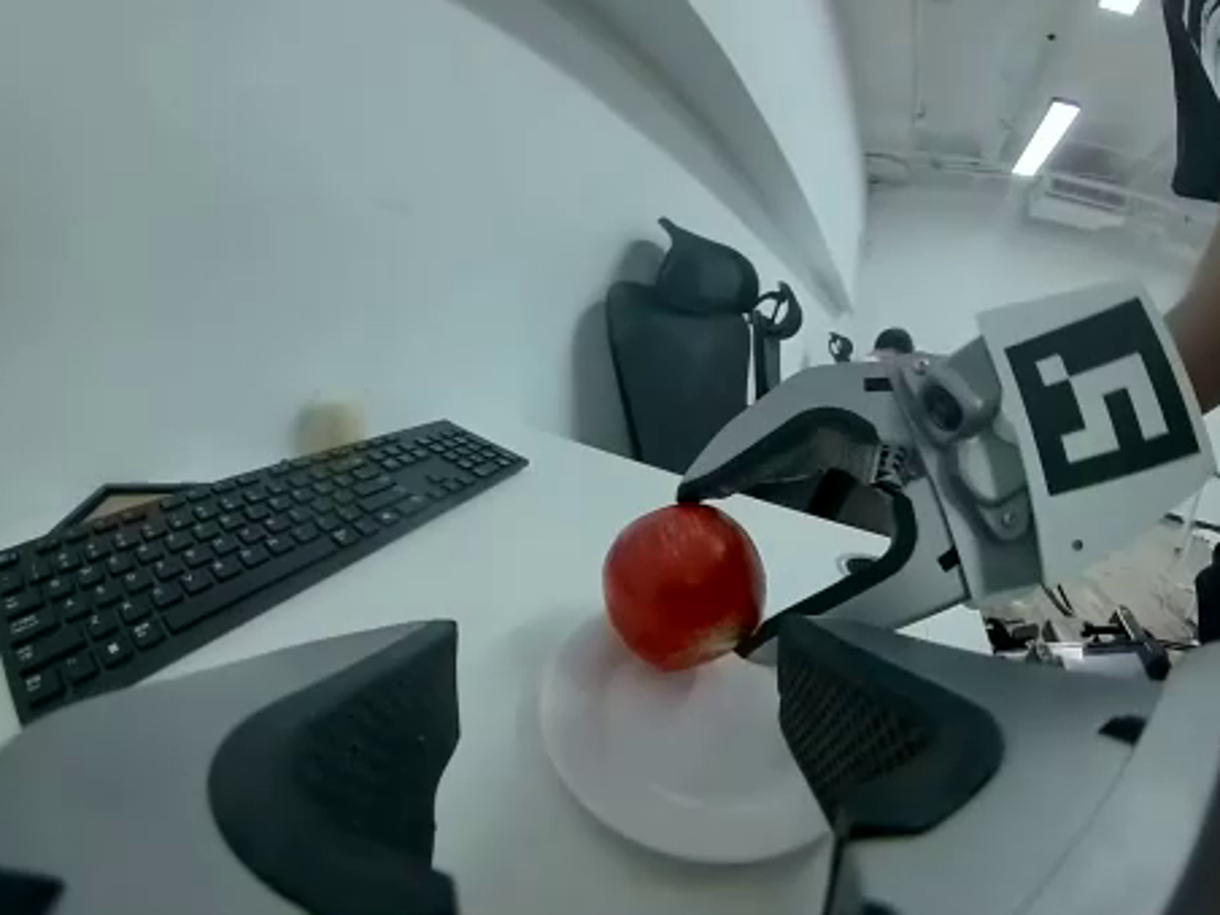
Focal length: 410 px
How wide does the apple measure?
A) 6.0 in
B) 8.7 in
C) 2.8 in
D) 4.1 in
C

